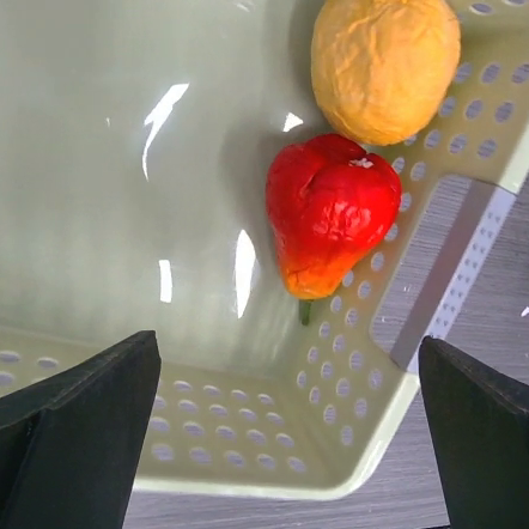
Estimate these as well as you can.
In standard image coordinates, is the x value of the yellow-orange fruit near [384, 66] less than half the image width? No.
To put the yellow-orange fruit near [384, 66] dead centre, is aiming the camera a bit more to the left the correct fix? No.
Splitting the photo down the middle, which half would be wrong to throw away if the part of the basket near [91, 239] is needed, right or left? Left.
